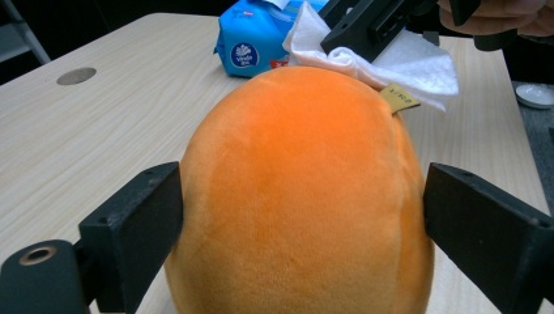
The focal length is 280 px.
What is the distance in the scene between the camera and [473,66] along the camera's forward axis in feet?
1.10

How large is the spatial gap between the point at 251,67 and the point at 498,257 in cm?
30.1

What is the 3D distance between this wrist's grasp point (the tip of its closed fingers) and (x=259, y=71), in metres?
0.24

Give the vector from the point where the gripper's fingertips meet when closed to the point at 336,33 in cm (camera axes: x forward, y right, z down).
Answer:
(0.9, 1.6, -6.1)

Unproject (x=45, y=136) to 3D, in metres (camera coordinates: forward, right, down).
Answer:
(0.288, -0.238, -0.021)

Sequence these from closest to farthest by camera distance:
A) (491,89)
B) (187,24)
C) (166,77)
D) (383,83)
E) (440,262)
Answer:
(383,83)
(440,262)
(491,89)
(166,77)
(187,24)

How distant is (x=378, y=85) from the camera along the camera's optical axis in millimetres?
126

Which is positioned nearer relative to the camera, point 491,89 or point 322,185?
point 322,185

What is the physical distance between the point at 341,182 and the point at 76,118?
33.7 centimetres

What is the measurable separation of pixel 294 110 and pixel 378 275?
0.162ft

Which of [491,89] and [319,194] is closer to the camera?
[319,194]

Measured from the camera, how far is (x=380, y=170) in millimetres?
78

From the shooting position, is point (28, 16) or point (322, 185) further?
point (28, 16)

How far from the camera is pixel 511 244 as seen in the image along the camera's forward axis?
0.06 metres

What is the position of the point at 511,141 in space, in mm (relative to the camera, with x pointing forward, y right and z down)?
(242, 202, -13)

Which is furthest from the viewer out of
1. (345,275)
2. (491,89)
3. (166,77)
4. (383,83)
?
(166,77)

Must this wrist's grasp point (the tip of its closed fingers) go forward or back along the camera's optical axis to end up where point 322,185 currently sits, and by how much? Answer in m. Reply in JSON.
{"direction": "back", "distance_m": 0.039}

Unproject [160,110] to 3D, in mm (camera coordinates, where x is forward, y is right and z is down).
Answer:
(309, -128, -51)

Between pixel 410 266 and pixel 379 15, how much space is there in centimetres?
10.3

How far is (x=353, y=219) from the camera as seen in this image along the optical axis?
7.1cm

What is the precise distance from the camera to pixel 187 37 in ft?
1.50

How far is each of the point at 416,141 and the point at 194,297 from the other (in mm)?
230

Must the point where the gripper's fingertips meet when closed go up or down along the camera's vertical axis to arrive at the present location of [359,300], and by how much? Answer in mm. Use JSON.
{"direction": "down", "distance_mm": 27}

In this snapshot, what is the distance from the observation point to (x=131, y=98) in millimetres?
331

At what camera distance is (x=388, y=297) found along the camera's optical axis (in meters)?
0.07

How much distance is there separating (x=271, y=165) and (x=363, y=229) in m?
0.03

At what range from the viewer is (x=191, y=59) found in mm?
395
